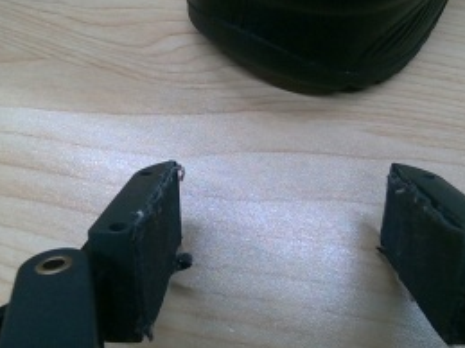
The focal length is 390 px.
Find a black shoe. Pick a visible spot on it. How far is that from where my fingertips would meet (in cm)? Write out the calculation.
Where the fingertips would meet: pixel (281, 201), depth ~ 11.2 cm
Black shoe: pixel (324, 24), depth ~ 11.3 cm
Forward = object depth - fingertip depth = 11.3 - 11.2 = 0.1 cm
Right of the fingertips ~ 1.2 cm
Down from the fingertips ~ -5.1 cm
Total distance = sqrt(forward**2 + right**2 + down**2) = sqrt(0.1**2 + 1.2**2 + (-5.1)**2) = 5.2 cm
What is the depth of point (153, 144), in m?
0.12
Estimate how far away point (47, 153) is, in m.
0.12
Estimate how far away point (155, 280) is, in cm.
7.4
